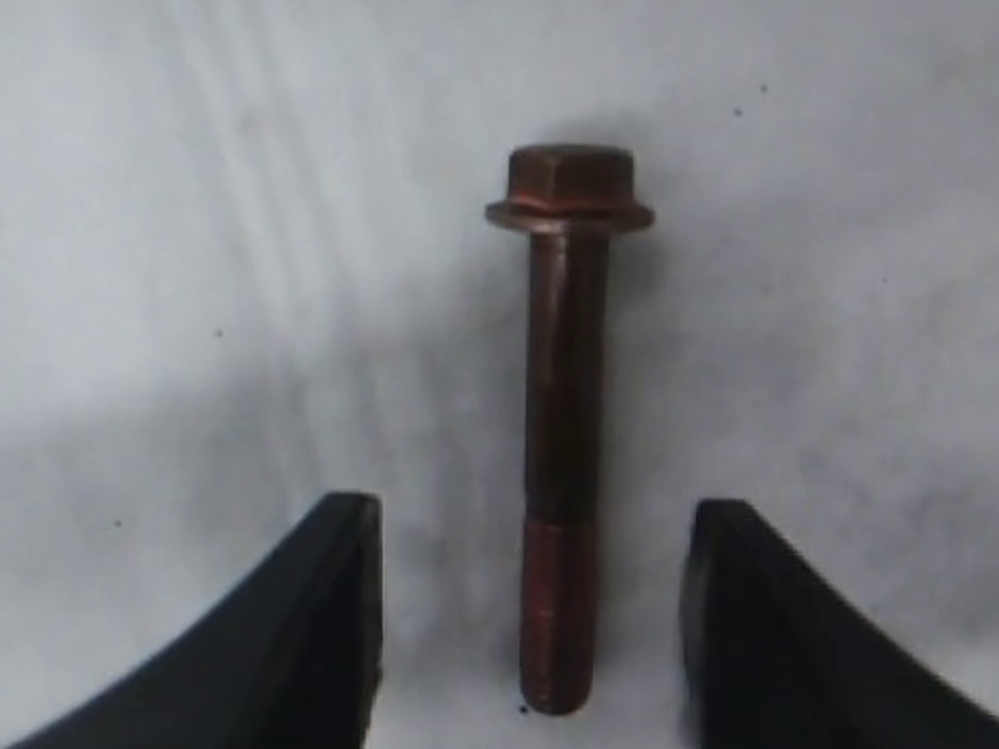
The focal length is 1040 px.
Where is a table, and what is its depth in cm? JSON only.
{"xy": [108, 148], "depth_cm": 12.6}
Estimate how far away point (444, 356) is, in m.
0.132
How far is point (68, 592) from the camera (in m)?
0.133
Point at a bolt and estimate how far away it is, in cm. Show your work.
Position in the image: (566, 379)
Edges: (564, 143), (598, 618)
Size in pixels = sqrt((598 - 564)**2 + (618 - 143)**2) = 476 px
True size ~ 6.3 cm
Distance from the camera = focal length * true size / size in pixels = 1040 * 6.3 / 476 = 13.8 cm
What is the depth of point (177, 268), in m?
0.128
